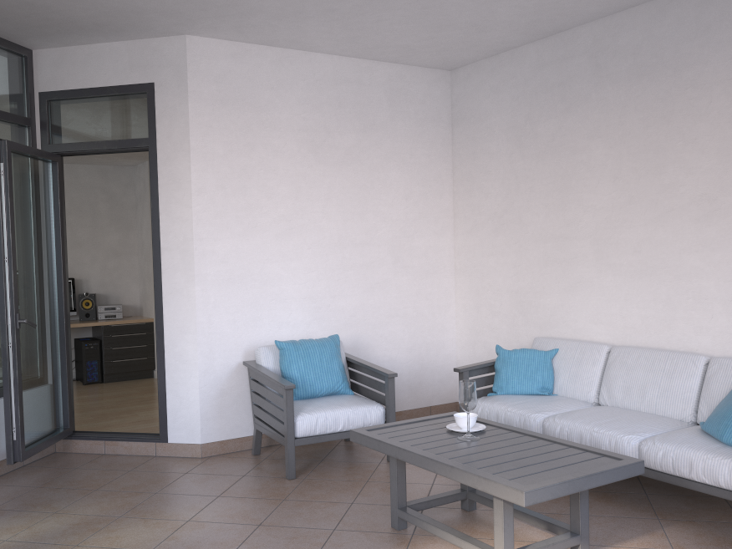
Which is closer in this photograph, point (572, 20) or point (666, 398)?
point (666, 398)

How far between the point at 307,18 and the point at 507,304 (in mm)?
2595

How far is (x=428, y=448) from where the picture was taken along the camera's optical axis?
11.4 feet

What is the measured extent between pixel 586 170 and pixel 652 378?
1.51 metres

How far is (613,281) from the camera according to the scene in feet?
16.2

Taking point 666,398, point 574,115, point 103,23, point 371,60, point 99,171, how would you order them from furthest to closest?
point 99,171 > point 371,60 > point 574,115 > point 103,23 > point 666,398

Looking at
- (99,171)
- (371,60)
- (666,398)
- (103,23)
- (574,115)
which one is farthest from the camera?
(99,171)

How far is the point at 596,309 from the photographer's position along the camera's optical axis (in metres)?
5.07

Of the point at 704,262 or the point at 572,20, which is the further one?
the point at 572,20

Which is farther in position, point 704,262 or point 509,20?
point 509,20

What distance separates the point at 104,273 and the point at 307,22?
5707 mm

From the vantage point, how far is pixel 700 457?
3.56 metres

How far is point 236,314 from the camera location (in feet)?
17.2

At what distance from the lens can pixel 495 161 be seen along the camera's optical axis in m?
5.85

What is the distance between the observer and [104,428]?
652 cm

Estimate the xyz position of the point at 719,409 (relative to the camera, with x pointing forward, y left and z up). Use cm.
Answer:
(377, -179, -68)

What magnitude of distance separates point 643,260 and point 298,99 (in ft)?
8.77

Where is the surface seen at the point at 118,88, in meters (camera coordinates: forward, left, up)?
(5.14, 1.72, 1.29)

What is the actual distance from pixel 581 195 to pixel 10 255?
3750 mm

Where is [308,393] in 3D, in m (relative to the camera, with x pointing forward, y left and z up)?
(4.96, 0.39, -0.80)

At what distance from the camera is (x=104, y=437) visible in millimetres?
5267

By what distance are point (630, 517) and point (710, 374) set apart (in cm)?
95

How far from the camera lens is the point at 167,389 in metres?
5.14
